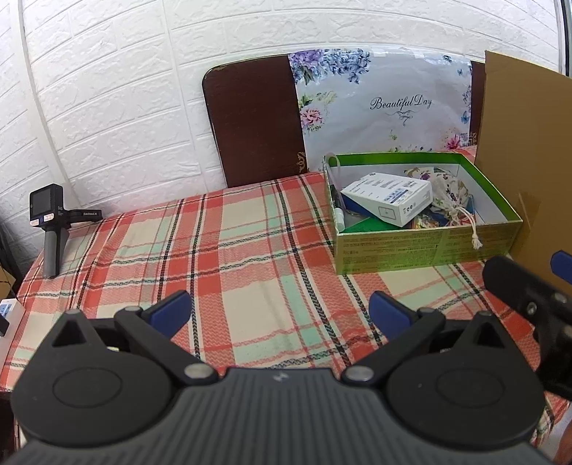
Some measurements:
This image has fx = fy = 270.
**Need depth of pixel (333, 85) from the camera. [metres] Reply in plain English.**
In this image, the depth of pixel (333, 85) is roughly 0.463 m.

**What is the Euclidean distance between the dark board at (250, 129) and the white carton at (392, 202) in metres? Reply in plain English.**
The vector from the dark board at (250, 129) to the white carton at (392, 202) has a length of 0.312 m.

**From where this photo was taken, how far away is the white brick-pattern wall at (122, 85) in metres? Reply in plain English.**
The distance from the camera to the white brick-pattern wall at (122, 85) is 0.393 m.

**Depth to pixel (470, 275), please. [metres] Reply in plain English.**
From the lens, pixel (470, 275) is about 0.299 m away.

**How far does pixel (171, 248) sit from pixel (399, 350) in metres? Reply in plain English.**
The vector from pixel (399, 350) to pixel (171, 248) has a length of 0.410 m.

**Of the two, the dark board at (250, 129) and the green box at (425, 249), which is closest to the camera? Reply in plain English.**
Looking at the dark board at (250, 129) and the green box at (425, 249), the camera sits closer to the green box.

**What's the camera's distance to the counter at (231, 249) in metres? Reply in plain English.**
Measured from the camera, the counter at (231, 249) is 0.394 m away.

**Nearer to camera: the white carton at (392, 202), or pixel (381, 49)? Reply in plain English.**
Between pixel (381, 49) and the white carton at (392, 202), the nearer to the camera turns out to be the white carton at (392, 202).

